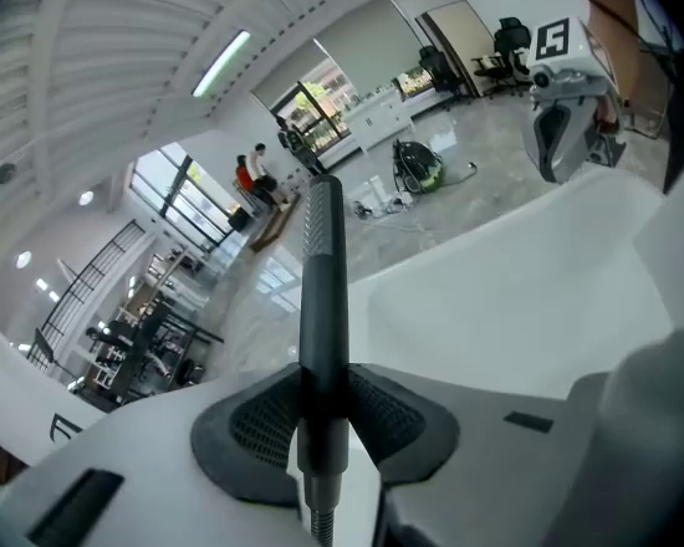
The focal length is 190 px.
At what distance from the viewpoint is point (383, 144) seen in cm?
308.8

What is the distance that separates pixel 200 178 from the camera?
416.9cm

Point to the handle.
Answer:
(321, 279)

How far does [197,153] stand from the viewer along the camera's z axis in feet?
11.773

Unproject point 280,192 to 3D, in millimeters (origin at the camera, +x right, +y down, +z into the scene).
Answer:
(-1562, -2119, 4435)

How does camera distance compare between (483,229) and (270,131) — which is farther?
(270,131)

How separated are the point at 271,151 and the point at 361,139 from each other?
234.3 cm

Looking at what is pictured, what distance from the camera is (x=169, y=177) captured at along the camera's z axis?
12.807ft

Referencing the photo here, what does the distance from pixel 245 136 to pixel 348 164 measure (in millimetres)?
2625

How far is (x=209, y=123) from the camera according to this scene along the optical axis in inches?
120.46

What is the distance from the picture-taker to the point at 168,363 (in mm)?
1463

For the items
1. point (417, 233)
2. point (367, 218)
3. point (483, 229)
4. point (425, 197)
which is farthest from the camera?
point (367, 218)

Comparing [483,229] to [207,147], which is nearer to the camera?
[483,229]

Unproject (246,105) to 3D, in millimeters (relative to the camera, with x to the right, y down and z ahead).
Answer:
(-2039, -3813, 3008)

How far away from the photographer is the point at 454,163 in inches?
61.25

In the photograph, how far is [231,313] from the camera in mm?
2281

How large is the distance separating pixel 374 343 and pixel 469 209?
1.307 m

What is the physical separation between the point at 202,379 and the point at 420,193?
3013 mm
